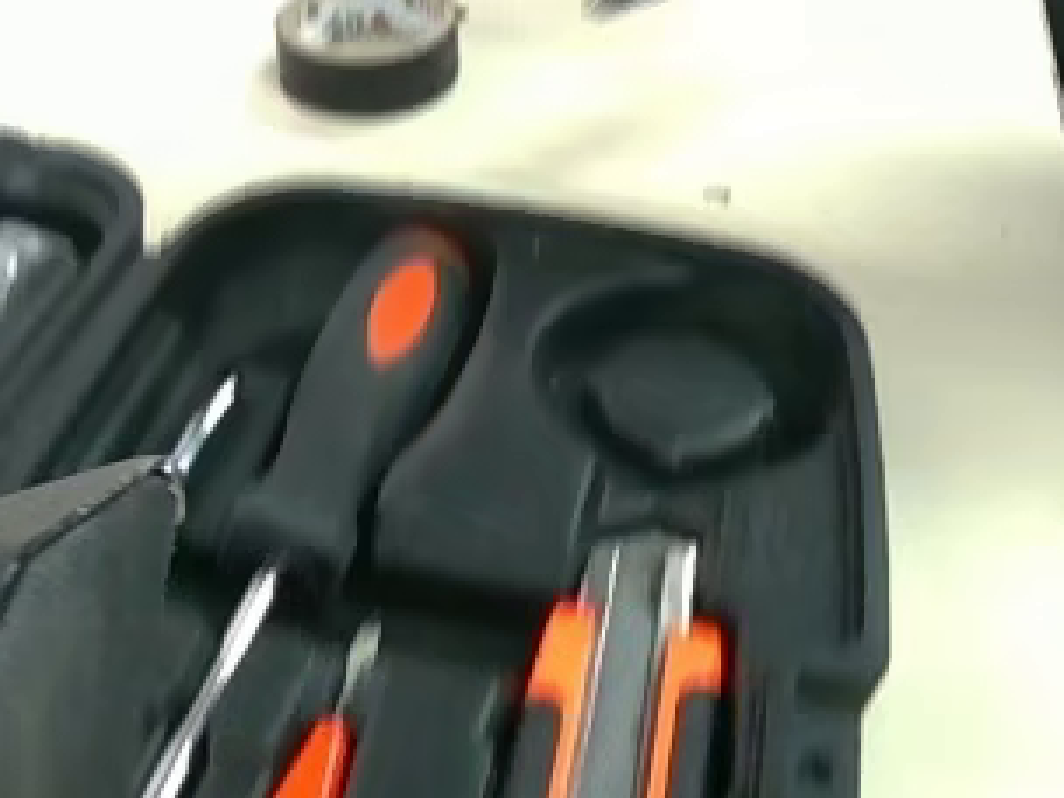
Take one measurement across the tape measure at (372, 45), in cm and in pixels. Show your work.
True size ~ 4.7 cm
Edge pixels: (278, 45), (456, 45)
Apparent size = 456 - 278 = 178 px
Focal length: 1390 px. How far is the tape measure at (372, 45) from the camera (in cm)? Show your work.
Depth = focal length * true size / apparent size = 1390 * 4.7 / 178 = 36.7 cm
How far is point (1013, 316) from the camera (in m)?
0.311
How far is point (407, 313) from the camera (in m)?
0.264
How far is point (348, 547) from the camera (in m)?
0.227
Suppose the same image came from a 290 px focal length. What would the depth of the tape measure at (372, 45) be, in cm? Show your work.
Depth = focal length * true size / apparent size = 290 * 4.7 / 178 = 7.7 cm
